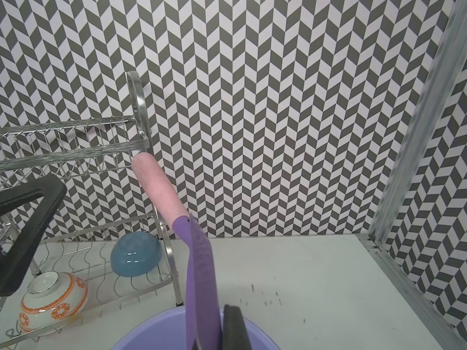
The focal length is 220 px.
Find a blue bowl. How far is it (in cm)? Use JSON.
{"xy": [135, 254], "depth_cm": 47.3}
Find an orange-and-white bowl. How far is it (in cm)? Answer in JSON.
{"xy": [54, 301], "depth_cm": 37.8}
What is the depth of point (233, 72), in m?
0.447
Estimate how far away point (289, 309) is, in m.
0.446
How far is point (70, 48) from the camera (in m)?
0.429
